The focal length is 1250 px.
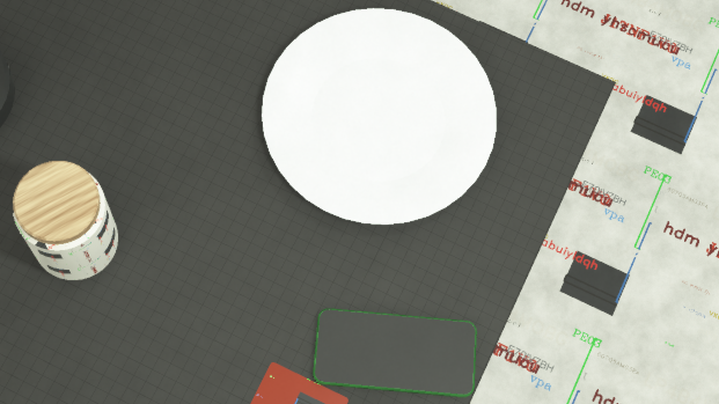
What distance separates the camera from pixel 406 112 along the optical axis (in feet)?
4.41

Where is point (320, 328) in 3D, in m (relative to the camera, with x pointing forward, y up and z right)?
(1.256, -0.127, -0.040)

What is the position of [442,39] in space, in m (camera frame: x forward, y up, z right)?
(1.363, 0.176, 0.090)

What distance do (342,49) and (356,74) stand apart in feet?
0.10

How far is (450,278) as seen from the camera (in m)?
1.29

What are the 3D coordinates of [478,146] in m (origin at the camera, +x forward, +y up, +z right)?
(1.324, 0.059, 0.125)

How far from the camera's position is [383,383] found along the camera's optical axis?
124.1cm

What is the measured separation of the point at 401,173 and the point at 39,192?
38.0 centimetres

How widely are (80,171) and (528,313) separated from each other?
1.25 meters

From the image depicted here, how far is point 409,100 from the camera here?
1.35 m

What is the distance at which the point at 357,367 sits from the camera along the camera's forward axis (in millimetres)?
1245

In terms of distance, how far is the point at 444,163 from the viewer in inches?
52.09

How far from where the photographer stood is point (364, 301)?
127.6cm

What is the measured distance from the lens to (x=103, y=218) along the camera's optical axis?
118.1 centimetres

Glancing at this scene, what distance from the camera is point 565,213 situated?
2332 millimetres
